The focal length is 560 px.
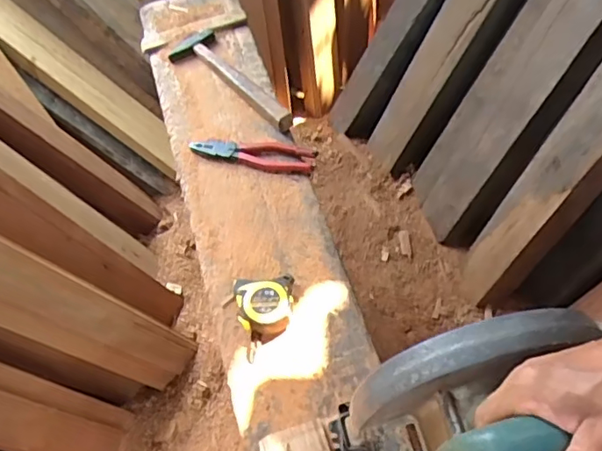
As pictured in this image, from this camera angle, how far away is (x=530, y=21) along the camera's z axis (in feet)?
3.432

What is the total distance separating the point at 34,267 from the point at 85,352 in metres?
0.171

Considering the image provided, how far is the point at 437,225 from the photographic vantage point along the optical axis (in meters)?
1.332

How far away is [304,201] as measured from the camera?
2.553ft

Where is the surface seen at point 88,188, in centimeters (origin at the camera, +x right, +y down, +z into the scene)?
(-42.0, -7.4, 111.0)

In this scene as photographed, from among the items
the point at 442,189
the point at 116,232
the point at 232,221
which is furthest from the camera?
the point at 442,189

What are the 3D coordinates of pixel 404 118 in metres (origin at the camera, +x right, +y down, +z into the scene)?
(0.247, -0.253, 1.337)

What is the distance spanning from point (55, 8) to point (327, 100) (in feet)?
2.268

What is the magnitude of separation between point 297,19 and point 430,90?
0.358 m

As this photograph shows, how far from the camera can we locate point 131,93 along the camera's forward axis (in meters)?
1.341

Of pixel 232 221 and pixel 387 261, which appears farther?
pixel 387 261

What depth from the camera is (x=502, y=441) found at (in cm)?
34.3

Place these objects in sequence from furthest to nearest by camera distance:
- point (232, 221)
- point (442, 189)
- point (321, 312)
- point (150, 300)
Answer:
point (442, 189) → point (150, 300) → point (232, 221) → point (321, 312)

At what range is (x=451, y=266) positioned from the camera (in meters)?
1.339

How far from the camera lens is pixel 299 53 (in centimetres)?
141.6

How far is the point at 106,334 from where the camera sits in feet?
2.903

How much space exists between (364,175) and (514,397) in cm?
115.4

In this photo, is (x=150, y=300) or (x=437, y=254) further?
(x=437, y=254)

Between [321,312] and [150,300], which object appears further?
[150,300]

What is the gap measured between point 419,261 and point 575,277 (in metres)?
0.344

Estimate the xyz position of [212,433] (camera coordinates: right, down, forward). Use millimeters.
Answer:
(-143, 336, 912)

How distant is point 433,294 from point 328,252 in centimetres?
67.8

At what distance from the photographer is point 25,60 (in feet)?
3.798
